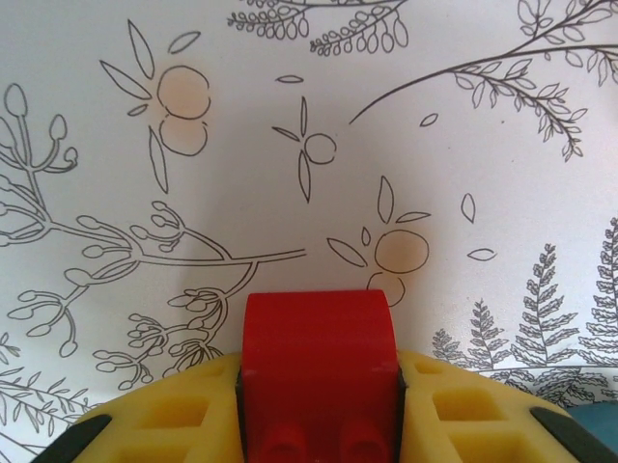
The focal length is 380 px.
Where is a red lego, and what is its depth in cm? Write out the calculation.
Location: (321, 367)
Edges: (241, 377), (397, 377)
Apparent size = 397 − 241 = 156 px
Physical size ≈ 3.1 cm
Depth = focal length × physical size / apparent size = 380 × 3.1 / 156 = 7.6 cm
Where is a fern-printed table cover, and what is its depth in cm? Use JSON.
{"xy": [205, 154], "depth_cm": 7.9}
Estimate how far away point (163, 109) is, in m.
0.075
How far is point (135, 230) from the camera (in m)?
0.082
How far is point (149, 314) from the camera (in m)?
0.088
